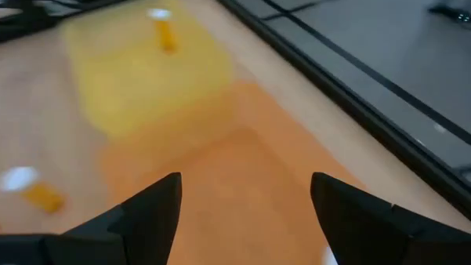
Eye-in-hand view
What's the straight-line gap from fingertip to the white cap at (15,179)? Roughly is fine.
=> 24 centimetres away.
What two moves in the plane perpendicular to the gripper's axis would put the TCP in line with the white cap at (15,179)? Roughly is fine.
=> Move the gripper 21 centimetres to the left and 6 centimetres down.
